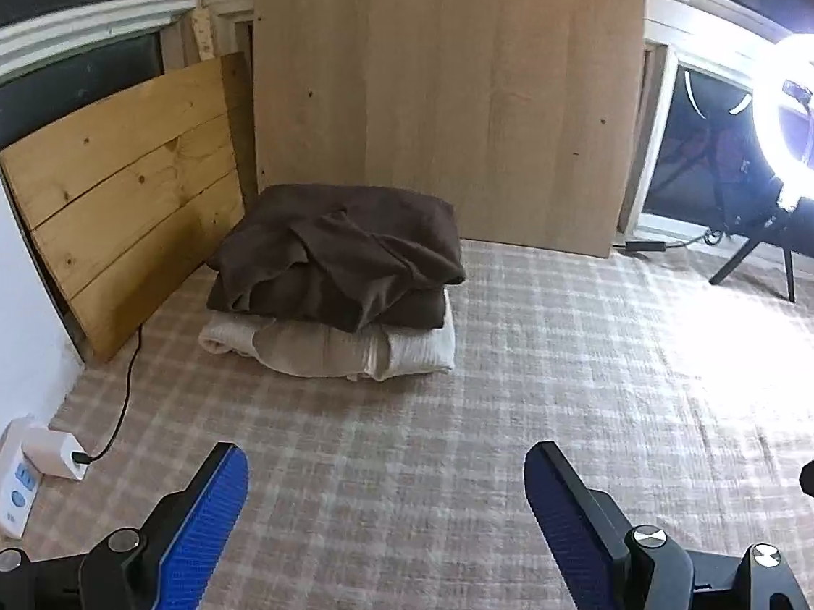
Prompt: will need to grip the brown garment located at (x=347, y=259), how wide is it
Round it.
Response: 10 inches.

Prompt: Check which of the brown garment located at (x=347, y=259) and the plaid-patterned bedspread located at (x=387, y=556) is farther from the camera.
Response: The brown garment.

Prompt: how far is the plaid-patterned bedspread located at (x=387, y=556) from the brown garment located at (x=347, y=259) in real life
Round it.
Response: 11 inches.

